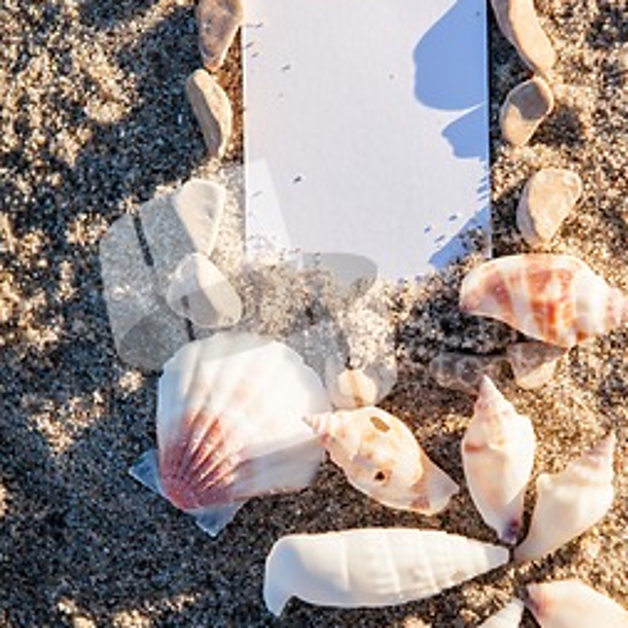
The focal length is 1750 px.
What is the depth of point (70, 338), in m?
0.375
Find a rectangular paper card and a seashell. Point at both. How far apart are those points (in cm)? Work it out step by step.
Rectangular paper card: at (366, 73), depth: about 37.6 cm
Seashell: at (373, 567), depth: about 36.0 cm
Offset across the image: about 10.4 cm
Depth offset = 37.6 - 36.0 = 1.6 cm
Straight-line distance = sqrt(offset across the image^2 + depth offset^2) = sqrt(10.4^2 + 1.6^2) = 10.5 cm
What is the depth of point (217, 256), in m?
0.375
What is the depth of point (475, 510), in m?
0.372
